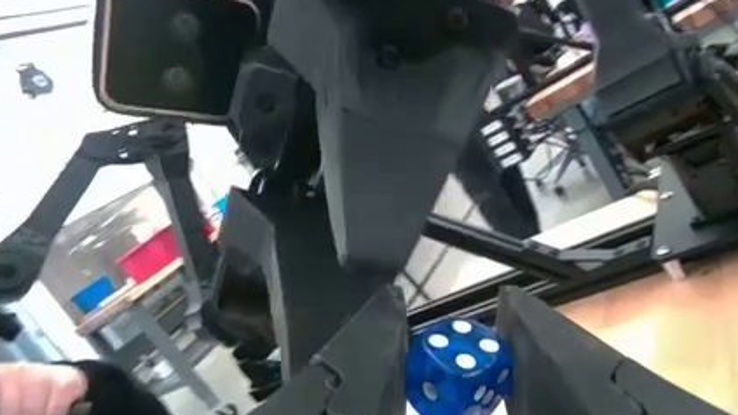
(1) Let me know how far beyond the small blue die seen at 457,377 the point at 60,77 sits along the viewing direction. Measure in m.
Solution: Behind the small blue die seen at 457,377, at a greater camera distance, sits the point at 60,77, by 3.574m.
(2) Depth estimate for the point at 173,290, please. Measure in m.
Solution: The distance from the camera to the point at 173,290 is 3.643m.
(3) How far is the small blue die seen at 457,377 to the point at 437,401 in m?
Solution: Going straight from the small blue die seen at 457,377 to the point at 437,401 covers 0.006m.
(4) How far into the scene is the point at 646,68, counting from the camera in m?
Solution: The distance from the camera to the point at 646,68 is 0.392m.
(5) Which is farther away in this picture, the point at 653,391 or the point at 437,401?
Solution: When the point at 653,391 and the point at 437,401 are compared by camera distance, the farther is the point at 437,401.
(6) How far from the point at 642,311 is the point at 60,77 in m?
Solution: The vector from the point at 60,77 to the point at 642,311 has a length of 3.975m.
